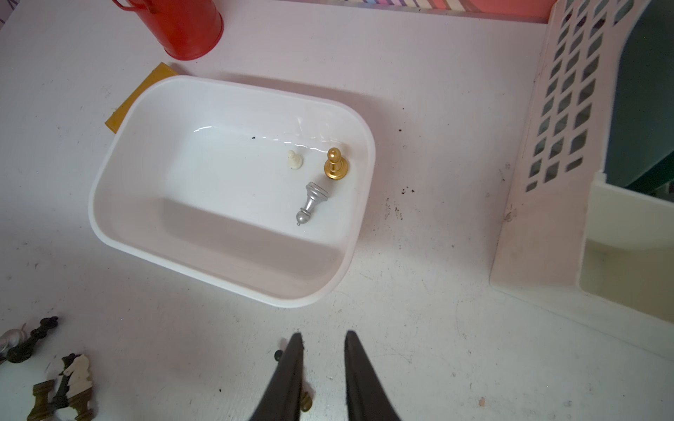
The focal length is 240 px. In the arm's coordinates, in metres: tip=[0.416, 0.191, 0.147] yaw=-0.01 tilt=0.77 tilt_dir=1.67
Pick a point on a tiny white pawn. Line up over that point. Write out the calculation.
Tiny white pawn: at (295, 160)
Where the gripper would land: (341, 311)
Error right in the image ≈ -0.048 m
Error up in the image ≈ 0.148 m
Image right, in the arm's axes = (cos(yaw), sin(yaw)) = (cos(-0.01), sin(-0.01)) = (1.000, -0.010)
Image up, in the arm's axes = (-sin(yaw), cos(yaw)) = (0.010, 1.000)
Move = error right * image right + error up * image up = -0.048 * (1.000, -0.010) + 0.148 * (0.010, 1.000) = (-0.047, 0.148) m
New position = tip + move = (0.416, 0.191) + (-0.047, 0.148) = (0.369, 0.339) m
Length of the move = sqrt((-0.047)^2 + 0.148^2) = 0.155 m
Lined up already (within 0.02 m)? 0.155 >= 0.02, so no
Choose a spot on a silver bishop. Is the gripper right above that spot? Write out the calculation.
Silver bishop: at (310, 204)
Where the gripper would land: (341, 311)
Error right in the image ≈ -0.031 m
Error up in the image ≈ 0.100 m
Image right, in the arm's axes = (cos(yaw), sin(yaw)) = (cos(-0.01), sin(-0.01)) = (1.000, -0.010)
Image up, in the arm's axes = (-sin(yaw), cos(yaw)) = (0.010, 1.000)
Move = error right * image right + error up * image up = -0.031 * (1.000, -0.010) + 0.100 * (0.010, 1.000) = (-0.030, 0.100) m
New position = tip + move = (0.416, 0.191) + (-0.030, 0.100) = (0.386, 0.291) m
Length of the move = sqrt((-0.030)^2 + 0.100^2) = 0.104 m
Lined up (within 0.02 m)? 0.104 >= 0.02, so no
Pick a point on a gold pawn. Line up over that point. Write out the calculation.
Gold pawn: at (336, 164)
Where the gripper would land: (341, 311)
Error right in the image ≈ -0.002 m
Error up in the image ≈ 0.135 m
Image right, in the arm's axes = (cos(yaw), sin(yaw)) = (cos(-0.01), sin(-0.01)) = (1.000, -0.010)
Image up, in the arm's axes = (-sin(yaw), cos(yaw)) = (0.010, 1.000)
Move = error right * image right + error up * image up = -0.002 * (1.000, -0.010) + 0.135 * (0.010, 1.000) = (-0.001, 0.135) m
New position = tip + move = (0.416, 0.191) + (-0.001, 0.135) = (0.415, 0.326) m
Length of the move = sqrt((-0.001)^2 + 0.135^2) = 0.135 m
Lined up already (within 0.02 m)? 0.135 >= 0.02, so no
